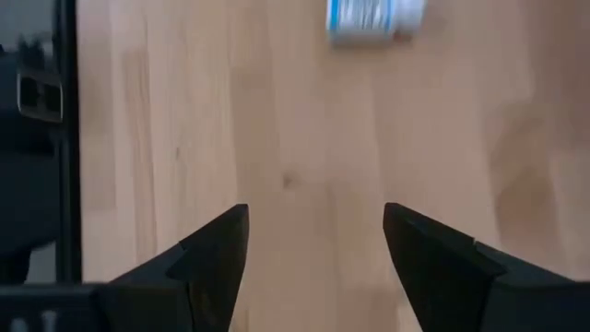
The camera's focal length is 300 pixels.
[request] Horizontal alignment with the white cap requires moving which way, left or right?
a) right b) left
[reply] a
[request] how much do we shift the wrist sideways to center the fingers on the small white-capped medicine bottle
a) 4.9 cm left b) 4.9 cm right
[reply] b
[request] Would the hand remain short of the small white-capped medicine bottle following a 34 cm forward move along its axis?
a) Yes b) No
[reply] b
